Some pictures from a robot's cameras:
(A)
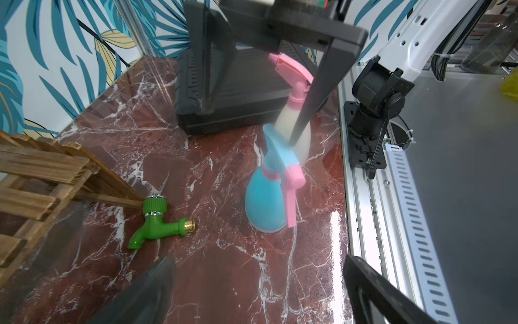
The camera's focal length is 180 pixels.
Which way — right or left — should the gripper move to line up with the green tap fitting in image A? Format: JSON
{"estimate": "left"}
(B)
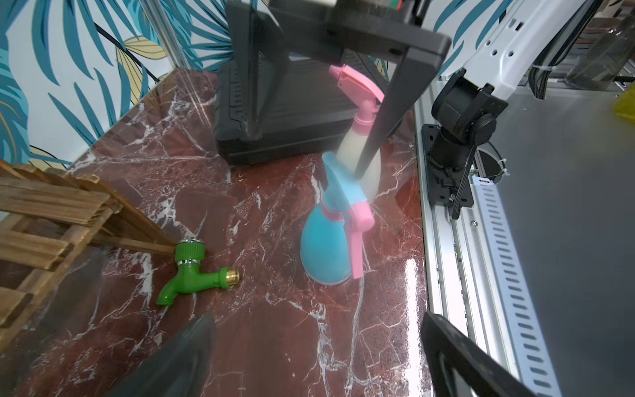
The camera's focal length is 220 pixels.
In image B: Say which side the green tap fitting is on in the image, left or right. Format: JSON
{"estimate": "left"}
